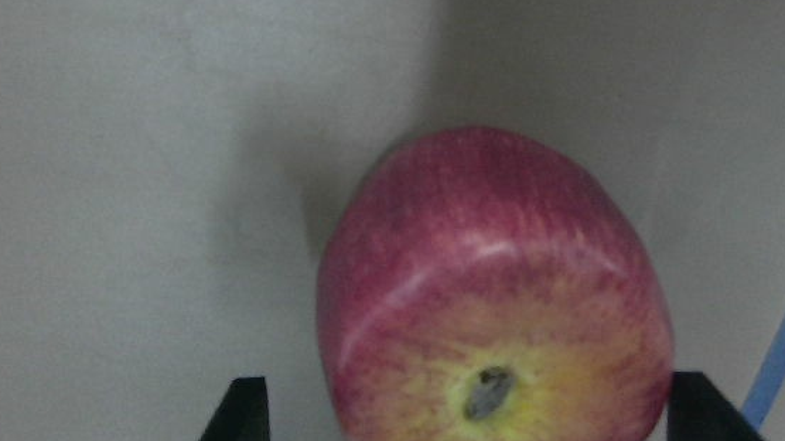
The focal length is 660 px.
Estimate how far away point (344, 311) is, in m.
0.12
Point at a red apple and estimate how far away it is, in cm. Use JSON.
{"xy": [495, 335], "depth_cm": 11.4}
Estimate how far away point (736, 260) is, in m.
0.19
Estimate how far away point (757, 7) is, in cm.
16.2
